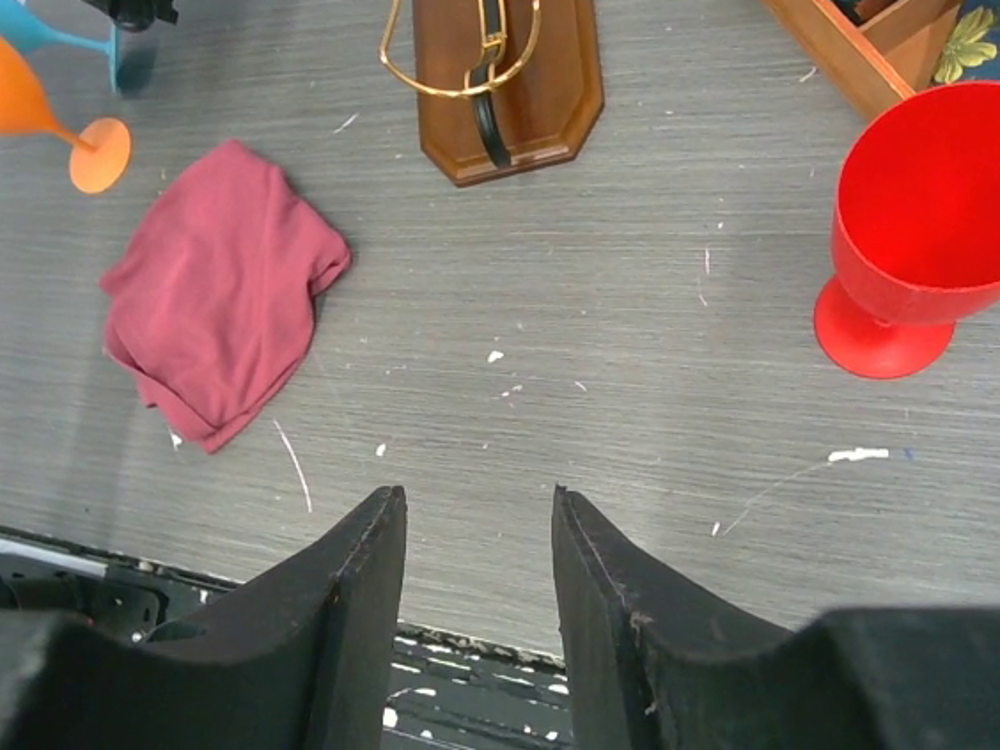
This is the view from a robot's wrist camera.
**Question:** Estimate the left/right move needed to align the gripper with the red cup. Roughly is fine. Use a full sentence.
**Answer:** The lateral move that lines the hand up with the red cup is 21 cm to the right.

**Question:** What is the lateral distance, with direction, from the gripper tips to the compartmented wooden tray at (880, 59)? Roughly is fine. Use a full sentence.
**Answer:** Seen from the wrist camera, the compartmented wooden tray is offset from the fingertips by 22 cm to the right.

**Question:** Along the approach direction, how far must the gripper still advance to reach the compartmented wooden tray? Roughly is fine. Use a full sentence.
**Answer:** The forward distance from the fingertips along the tool axis to the compartmented wooden tray is 32 cm.

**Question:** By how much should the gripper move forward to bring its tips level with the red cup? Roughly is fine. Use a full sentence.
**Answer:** In the gripper's forward direction, the gap from the tips to the red cup measures 20 cm.

